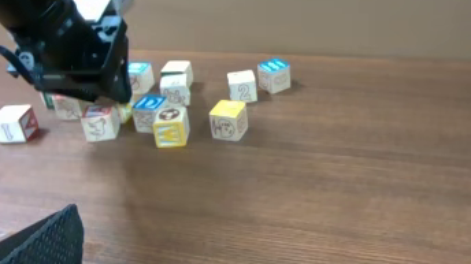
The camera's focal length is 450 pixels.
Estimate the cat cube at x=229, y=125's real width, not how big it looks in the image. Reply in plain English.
My estimate is 4cm.
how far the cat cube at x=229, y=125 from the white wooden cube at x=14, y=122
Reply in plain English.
Approximately 23cm.
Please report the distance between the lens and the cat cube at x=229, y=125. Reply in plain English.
Approximately 45cm.
